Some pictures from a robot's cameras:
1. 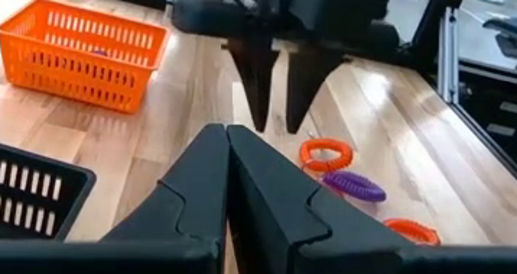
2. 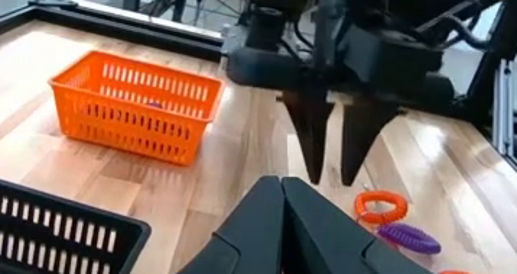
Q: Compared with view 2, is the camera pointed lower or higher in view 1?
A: Lower.
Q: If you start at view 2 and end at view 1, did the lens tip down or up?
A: Down.
